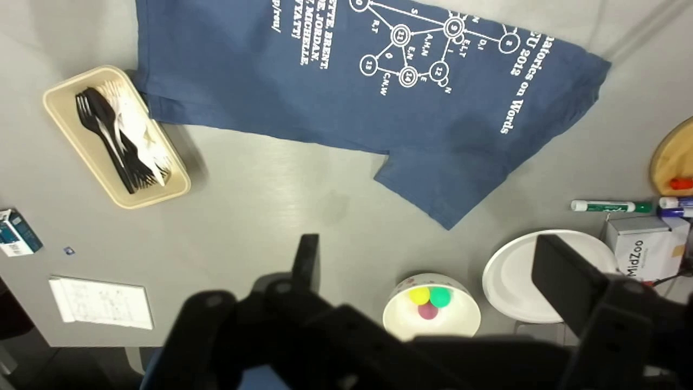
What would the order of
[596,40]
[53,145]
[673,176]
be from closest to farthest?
[596,40]
[673,176]
[53,145]

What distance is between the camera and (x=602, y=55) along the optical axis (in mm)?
550

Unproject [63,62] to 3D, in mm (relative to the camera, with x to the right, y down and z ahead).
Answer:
(-451, -211, 630)

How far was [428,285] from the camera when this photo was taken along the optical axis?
75.0 centimetres

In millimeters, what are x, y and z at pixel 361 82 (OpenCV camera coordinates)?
(21, -168, 588)

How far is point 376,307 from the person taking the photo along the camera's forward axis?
86.1cm

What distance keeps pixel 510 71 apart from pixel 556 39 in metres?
0.067

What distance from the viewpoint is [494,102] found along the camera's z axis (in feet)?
1.943

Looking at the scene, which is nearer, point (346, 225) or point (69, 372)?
point (346, 225)

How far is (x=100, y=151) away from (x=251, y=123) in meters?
0.276

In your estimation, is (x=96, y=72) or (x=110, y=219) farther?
(x=110, y=219)

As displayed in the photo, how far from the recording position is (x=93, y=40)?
607 mm

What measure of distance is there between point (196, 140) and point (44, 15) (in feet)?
0.903

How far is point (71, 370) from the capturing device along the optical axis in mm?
1190

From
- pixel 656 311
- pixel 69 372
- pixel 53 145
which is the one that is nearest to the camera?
pixel 656 311

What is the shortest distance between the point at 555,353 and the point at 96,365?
141.8 centimetres

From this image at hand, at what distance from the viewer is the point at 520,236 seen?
0.728m

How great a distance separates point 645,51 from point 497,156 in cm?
23.4

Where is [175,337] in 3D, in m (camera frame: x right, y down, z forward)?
(-0.041, 0.034, 0.094)

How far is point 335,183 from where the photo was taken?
0.699 meters

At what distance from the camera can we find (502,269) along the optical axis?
77.1 centimetres

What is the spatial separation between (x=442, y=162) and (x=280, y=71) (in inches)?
11.52

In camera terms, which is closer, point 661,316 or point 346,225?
point 661,316
